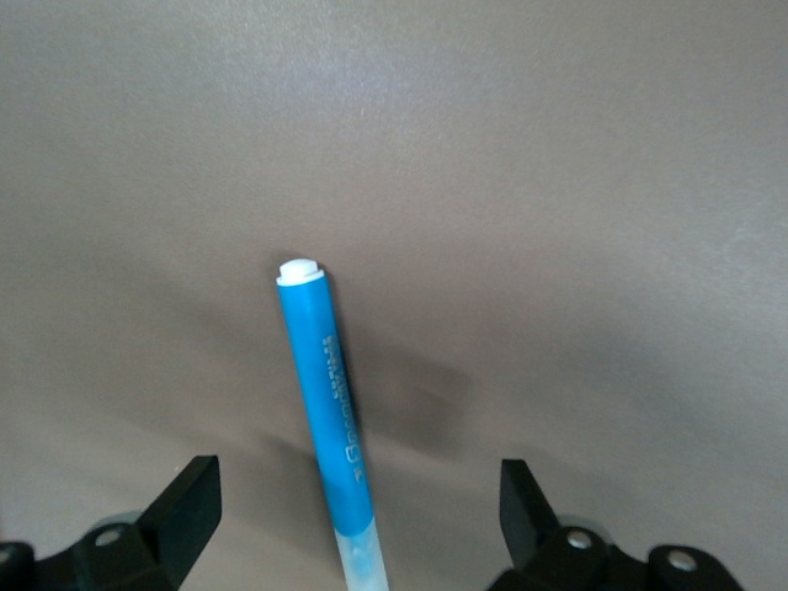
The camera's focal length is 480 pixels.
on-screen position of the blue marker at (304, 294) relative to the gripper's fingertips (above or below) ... above
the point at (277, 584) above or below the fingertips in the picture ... below
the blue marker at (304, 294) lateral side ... left
